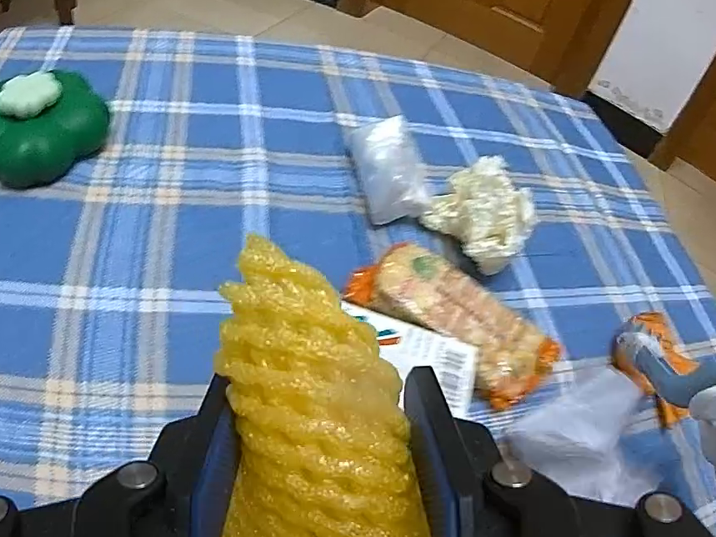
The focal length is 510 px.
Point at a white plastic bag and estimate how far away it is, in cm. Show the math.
Pixel: (383, 148)
Opposite edges: (358, 179), (421, 160)
Size in the image = sqrt((421 - 358)^2 + (179 - 160)^2) = 66 px
True size: about 3.8 cm
Distance = focal length * true size / size in the image = 510 * 3.8 / 66 = 29.4 cm
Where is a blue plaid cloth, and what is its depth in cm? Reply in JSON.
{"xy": [12, 343], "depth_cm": 18.9}
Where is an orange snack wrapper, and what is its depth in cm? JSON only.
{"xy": [411, 283], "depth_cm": 23.2}
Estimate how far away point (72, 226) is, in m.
0.24
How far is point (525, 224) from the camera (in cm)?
24.9
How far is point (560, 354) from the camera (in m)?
0.25
